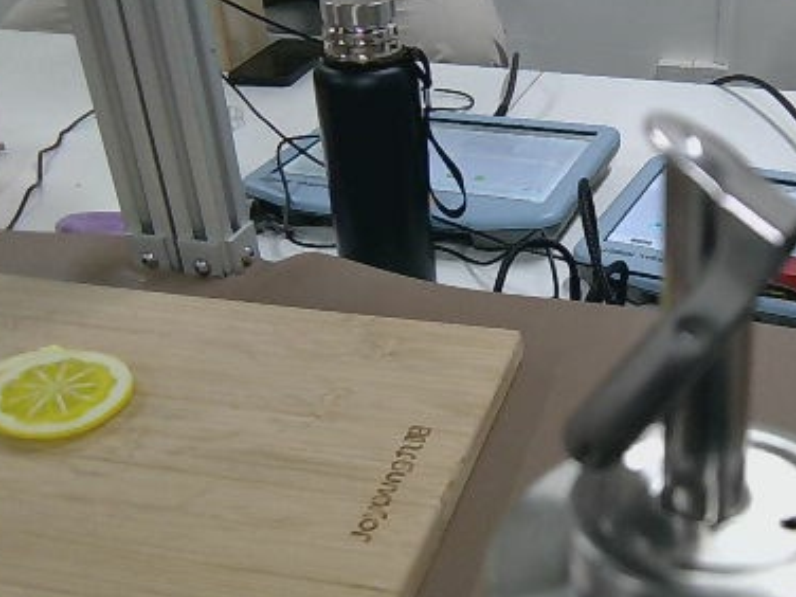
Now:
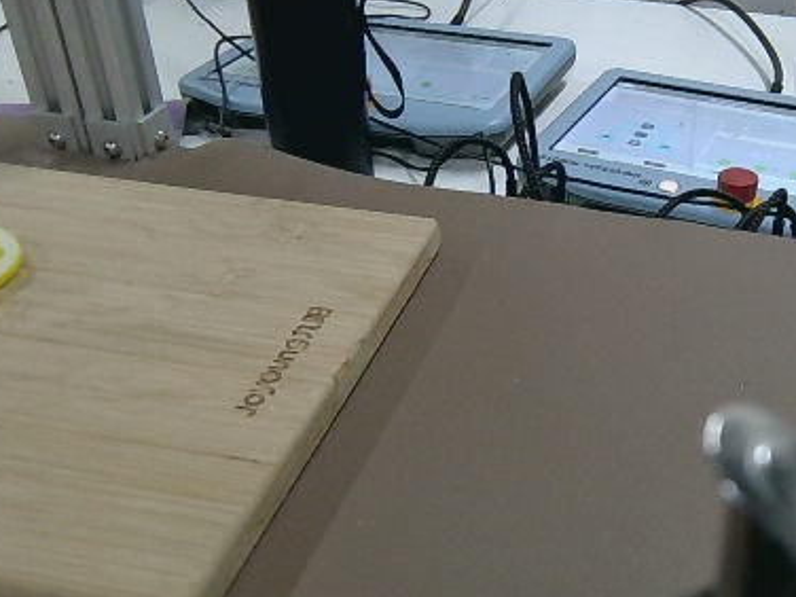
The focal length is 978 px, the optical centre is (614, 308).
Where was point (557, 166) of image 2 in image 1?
[620, 263]
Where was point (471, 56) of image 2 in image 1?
[519, 147]
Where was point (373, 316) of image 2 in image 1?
[470, 434]
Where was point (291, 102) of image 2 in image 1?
[360, 208]
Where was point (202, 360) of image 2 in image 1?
[313, 485]
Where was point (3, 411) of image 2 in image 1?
[132, 543]
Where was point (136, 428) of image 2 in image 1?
[260, 557]
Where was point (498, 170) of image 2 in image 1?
[560, 266]
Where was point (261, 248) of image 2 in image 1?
[356, 367]
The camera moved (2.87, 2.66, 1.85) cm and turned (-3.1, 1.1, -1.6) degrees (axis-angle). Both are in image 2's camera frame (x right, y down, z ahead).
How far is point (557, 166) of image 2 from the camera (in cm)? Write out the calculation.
Same point in image 1: (620, 263)
Lens distortion: small
Without the rotation = (620, 263) rotated by (3.1, -1.1, 1.6) degrees = (603, 210)
Shift in x = 603 − 557 = 46 px
Pixels from centre = 603 − 614 = -11 px
Depth = (focal length × move right − pixels from centre × move ahead) ÷ shift = (978 × 2.87 − (-11) × 1.85) ÷ 46 = (2806.86 − (-20.35)) ÷ 46 = 2827.21 ÷ 46 = 61.5 cm
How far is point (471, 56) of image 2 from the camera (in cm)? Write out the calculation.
Same point in image 1: (519, 147)
Lens distortion: small
Without the rotation = (519, 147) rotated by (3.1, -1.1, 1.6) degrees = (504, 89)
Shift in x = 504 − 471 = 33 px
Pixels from centre = 504 − 614 = -110 px
Depth = (focal length × move right − pixels from centre × move ahead) ÷ shift = (978 × 2.87 − (-110) × 1.85) ÷ 33 = (2806.86 − (-203.5)) ÷ 33 = 3010.36 ÷ 33 = 91.2 cm
